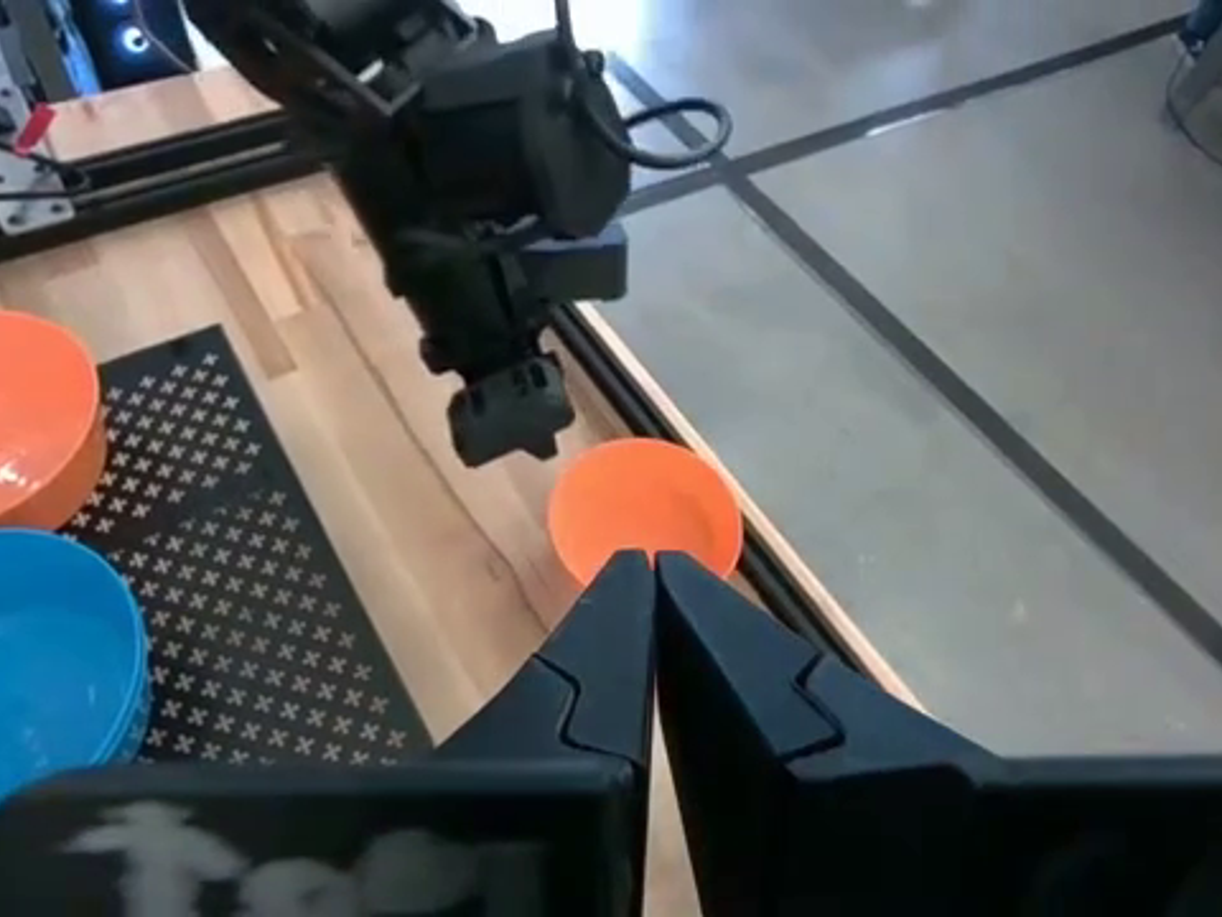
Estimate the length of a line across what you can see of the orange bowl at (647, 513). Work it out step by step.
Physical span ≈ 12.0 cm
Opposite edges: (547, 517), (738, 503)
Apparent span = √((738 - 547)² + (517 - 503)²) = 192 px
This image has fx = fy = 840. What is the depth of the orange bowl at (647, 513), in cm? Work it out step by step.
Depth = focal length · physical span / apparent span = 840 · 12.0 / 192 = 52.5 cm
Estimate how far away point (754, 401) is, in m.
1.717
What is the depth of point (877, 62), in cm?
255.9
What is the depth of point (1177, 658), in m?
1.474
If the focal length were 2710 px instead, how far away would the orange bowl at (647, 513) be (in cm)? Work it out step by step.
Depth = focal length · physical span / apparent span = 2710 · 12.0 / 192 = 169.4 cm
